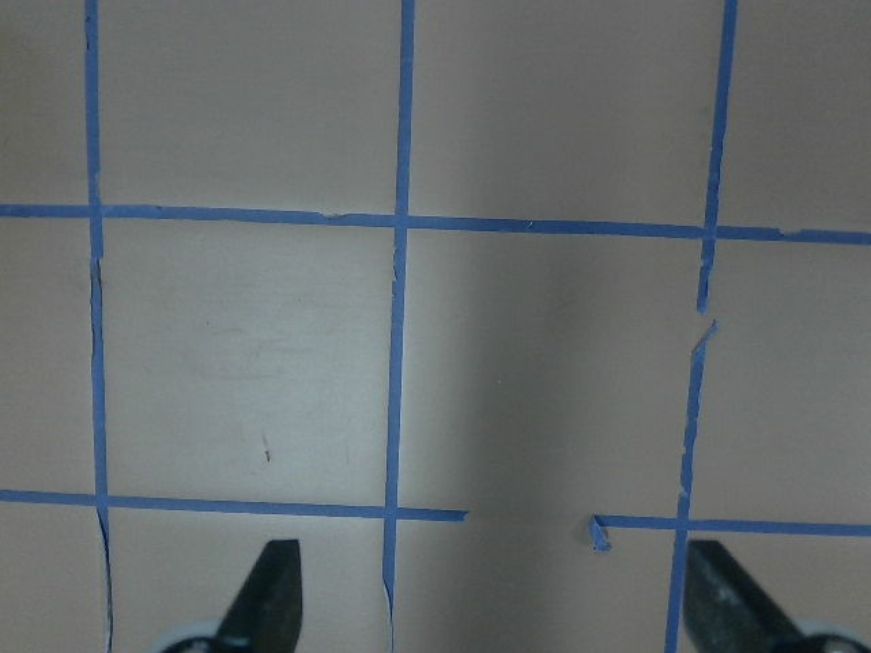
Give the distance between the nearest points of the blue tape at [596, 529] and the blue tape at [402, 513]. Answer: 4.0 in
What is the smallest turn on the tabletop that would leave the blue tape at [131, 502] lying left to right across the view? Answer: 2 degrees
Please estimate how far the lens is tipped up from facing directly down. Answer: 7 degrees
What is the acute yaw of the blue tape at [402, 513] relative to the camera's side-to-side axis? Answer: 0 degrees
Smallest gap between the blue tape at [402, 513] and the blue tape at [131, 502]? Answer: 0.4 in
